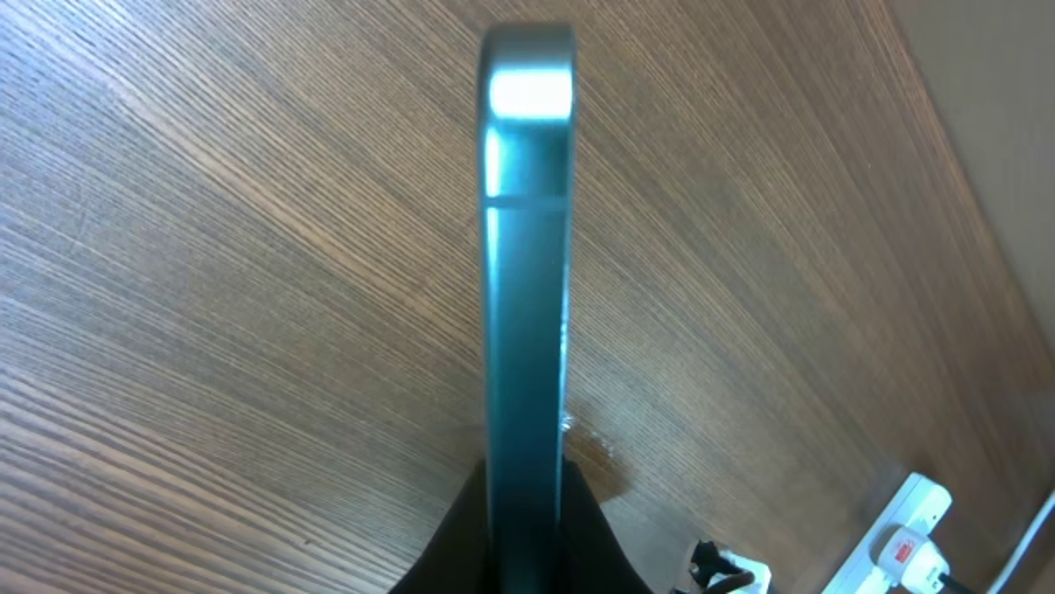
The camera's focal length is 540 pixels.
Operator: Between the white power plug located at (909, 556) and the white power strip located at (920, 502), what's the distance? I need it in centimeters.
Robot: 6.2cm
